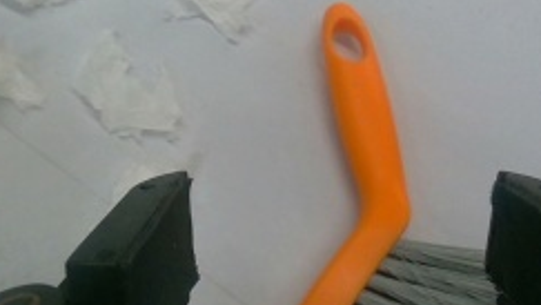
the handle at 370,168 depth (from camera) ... 19.4 cm
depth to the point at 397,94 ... 22.4 cm
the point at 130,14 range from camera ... 24.7 cm
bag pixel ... not in this picture
